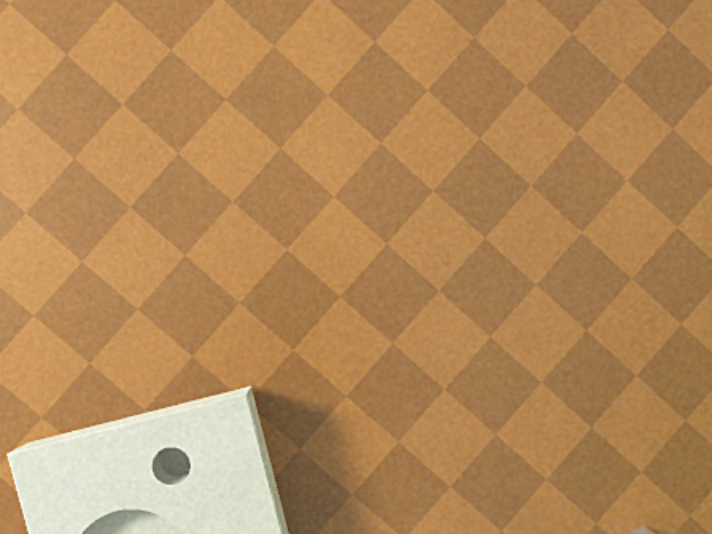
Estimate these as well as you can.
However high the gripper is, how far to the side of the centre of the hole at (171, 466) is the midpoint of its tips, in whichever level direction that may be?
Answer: 0.042 m
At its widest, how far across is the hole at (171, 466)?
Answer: 0.010 m
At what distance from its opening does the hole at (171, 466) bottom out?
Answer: 0.010 m
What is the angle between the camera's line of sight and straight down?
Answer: 5 degrees
